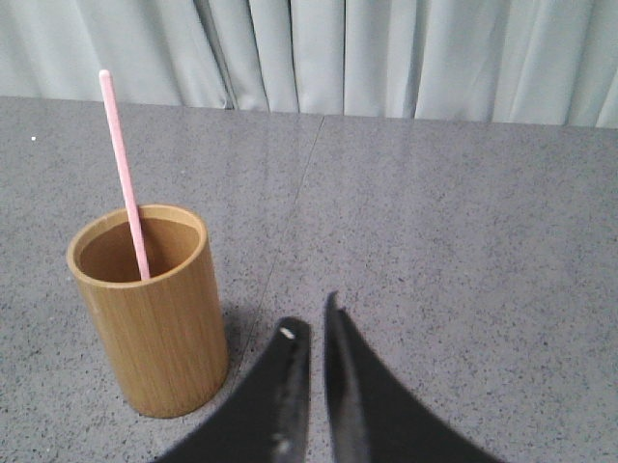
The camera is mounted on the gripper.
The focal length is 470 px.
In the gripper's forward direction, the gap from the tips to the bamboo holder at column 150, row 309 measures 14 cm.
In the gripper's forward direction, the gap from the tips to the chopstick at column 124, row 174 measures 20 cm.
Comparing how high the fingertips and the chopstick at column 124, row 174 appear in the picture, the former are lower.
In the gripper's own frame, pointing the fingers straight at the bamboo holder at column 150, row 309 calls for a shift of 9 cm to the left and 7 cm down.
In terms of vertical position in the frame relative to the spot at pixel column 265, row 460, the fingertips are further up.
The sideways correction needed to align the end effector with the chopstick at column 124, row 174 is 12 cm to the left.
